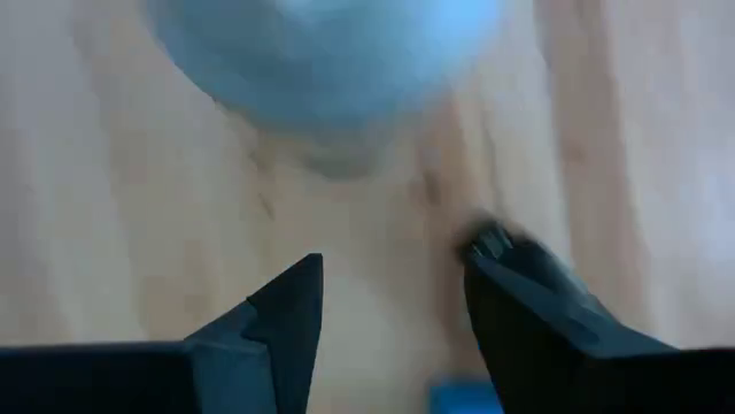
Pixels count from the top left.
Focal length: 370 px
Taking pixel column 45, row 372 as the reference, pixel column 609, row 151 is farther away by 203 mm.
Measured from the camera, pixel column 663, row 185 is 237 mm away.
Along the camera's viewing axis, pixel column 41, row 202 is 233 mm out.
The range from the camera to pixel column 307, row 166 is 235 mm.
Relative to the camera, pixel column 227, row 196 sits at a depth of 235 mm.
